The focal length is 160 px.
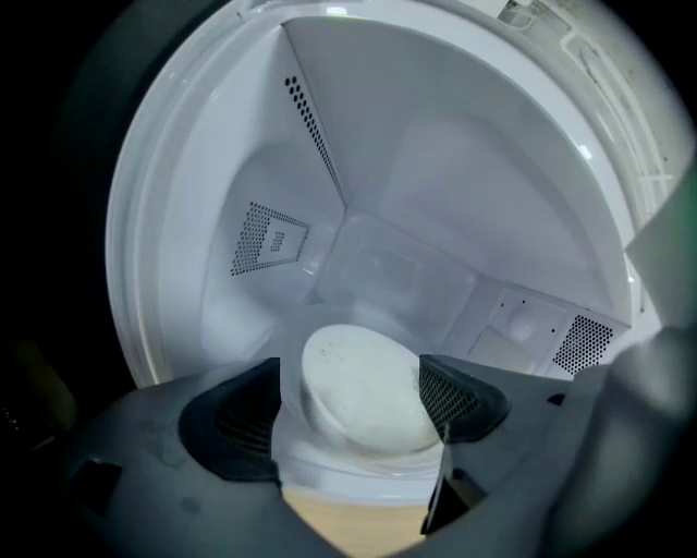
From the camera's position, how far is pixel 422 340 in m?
0.277

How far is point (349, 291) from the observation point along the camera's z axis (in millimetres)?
275

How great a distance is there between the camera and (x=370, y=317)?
0.902 ft

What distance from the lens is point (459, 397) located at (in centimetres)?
5.0

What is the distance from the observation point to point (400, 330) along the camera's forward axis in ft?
0.905

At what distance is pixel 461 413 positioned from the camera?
46 millimetres

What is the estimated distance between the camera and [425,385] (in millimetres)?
75

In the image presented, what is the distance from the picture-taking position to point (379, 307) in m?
0.280
